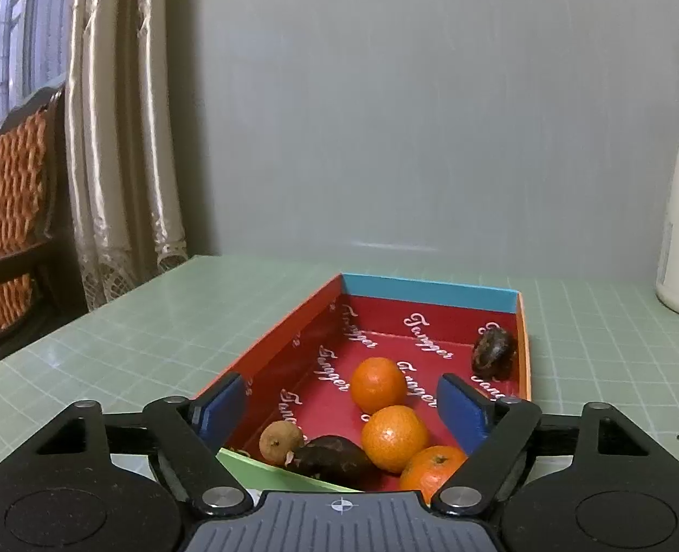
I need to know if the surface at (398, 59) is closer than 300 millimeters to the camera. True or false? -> False.
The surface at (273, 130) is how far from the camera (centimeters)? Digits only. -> 61.9
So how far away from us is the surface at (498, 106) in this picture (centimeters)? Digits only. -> 48.3
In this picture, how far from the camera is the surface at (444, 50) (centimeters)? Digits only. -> 48.5
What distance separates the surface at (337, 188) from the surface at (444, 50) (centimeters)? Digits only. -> 26.4
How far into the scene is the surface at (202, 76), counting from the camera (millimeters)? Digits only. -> 635
